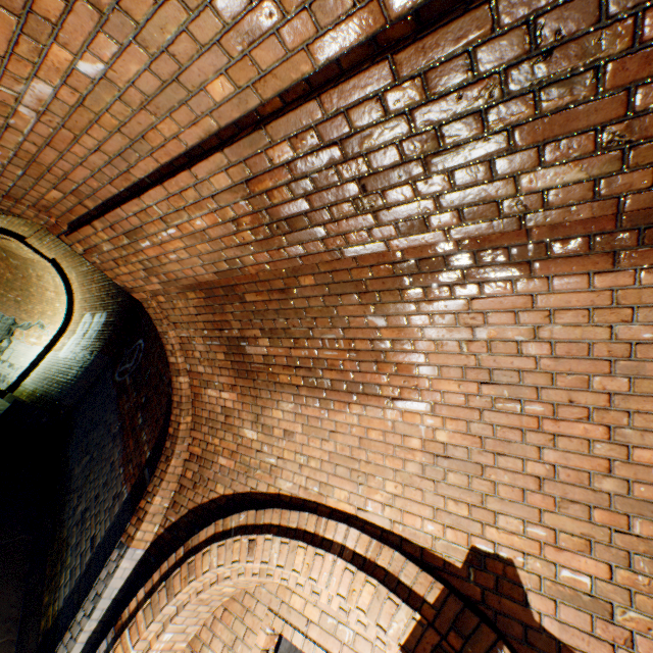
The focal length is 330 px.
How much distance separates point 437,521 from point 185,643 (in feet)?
8.73

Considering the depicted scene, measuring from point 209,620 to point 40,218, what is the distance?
4125 millimetres

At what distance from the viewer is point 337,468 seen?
110 inches

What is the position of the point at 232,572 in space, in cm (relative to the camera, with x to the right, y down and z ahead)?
(-82, 213, 282)

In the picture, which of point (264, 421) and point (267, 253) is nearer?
point (267, 253)

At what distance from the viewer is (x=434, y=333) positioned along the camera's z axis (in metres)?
2.09

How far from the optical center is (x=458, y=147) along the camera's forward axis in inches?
49.0

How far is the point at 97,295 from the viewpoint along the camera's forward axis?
10156mm

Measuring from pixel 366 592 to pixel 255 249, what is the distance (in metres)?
2.42

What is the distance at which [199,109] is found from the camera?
160 cm

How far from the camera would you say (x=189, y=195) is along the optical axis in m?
2.03

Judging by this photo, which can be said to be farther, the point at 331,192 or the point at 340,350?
the point at 340,350

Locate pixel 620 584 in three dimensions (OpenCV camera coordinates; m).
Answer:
(1.53, 1.34, 1.69)

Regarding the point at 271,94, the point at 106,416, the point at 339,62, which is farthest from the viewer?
the point at 106,416

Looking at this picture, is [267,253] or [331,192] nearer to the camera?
[331,192]

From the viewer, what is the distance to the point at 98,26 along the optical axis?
4.25 ft

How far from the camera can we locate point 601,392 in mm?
1686

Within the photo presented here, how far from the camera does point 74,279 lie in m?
11.0

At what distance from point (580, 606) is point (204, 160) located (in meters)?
3.15

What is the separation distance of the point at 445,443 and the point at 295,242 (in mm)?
1682

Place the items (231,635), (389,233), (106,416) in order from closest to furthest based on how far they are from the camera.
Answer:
1. (389,233)
2. (231,635)
3. (106,416)

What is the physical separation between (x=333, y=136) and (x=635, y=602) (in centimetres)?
270

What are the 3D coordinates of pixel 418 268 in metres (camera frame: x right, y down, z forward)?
(0.54, -0.34, 1.92)
